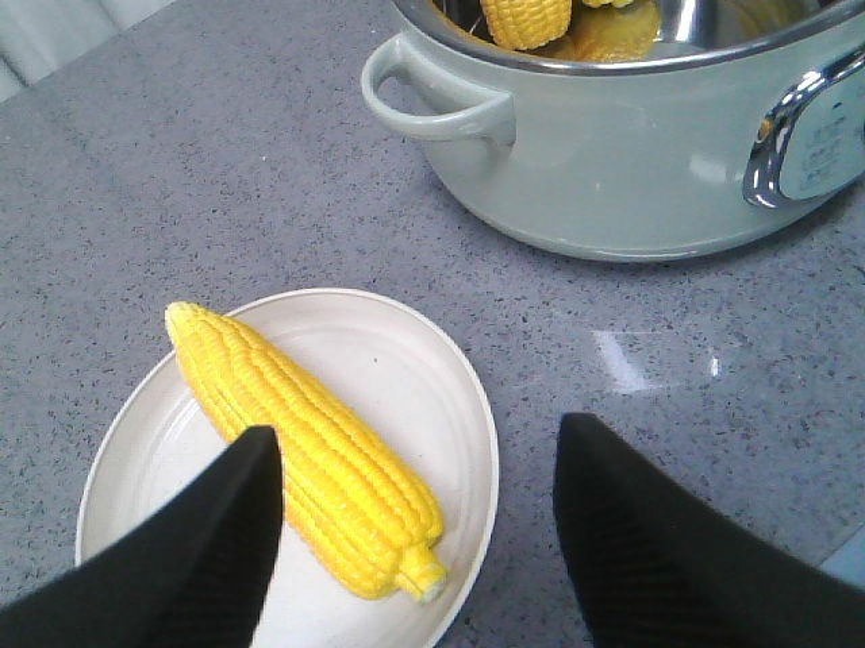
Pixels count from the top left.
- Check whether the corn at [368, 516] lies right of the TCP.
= nope
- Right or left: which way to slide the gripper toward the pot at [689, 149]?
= right
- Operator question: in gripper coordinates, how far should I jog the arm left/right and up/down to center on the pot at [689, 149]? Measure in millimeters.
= right: 108, up: 28
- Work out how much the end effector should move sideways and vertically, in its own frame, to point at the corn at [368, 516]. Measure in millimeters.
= left: 18, down: 107
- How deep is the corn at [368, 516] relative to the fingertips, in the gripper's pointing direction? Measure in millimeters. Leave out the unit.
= 112
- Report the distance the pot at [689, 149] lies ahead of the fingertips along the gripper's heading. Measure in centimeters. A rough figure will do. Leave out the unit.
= 16
